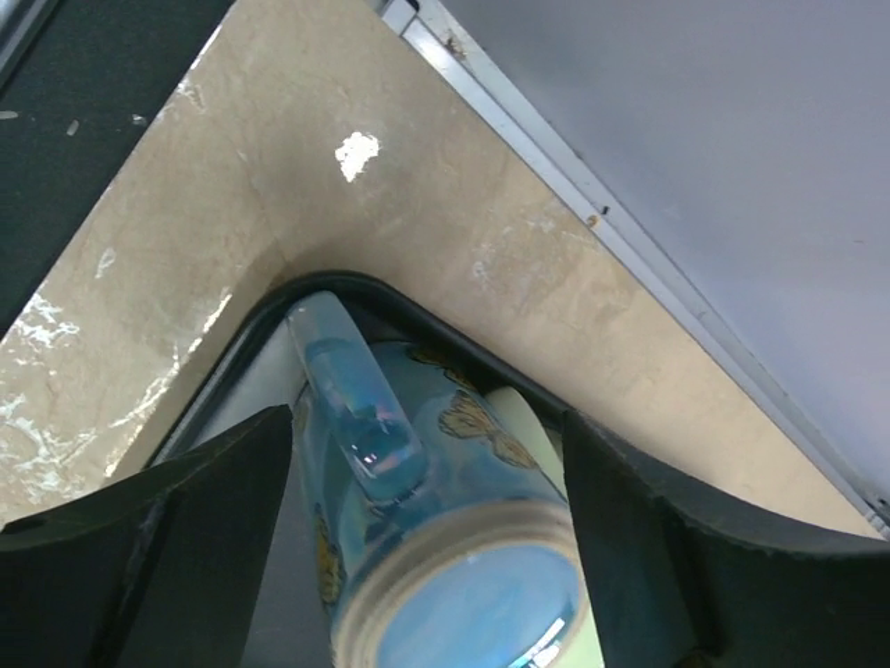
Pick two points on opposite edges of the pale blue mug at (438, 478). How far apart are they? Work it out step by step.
Actual span ≈ 7.4 cm
Edges: (307, 501), (535, 462)
Apparent span = √((535 − 307)² + (501 − 462)²) = 231 px
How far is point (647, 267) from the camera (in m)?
0.293
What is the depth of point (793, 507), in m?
0.412
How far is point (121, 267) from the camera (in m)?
0.190
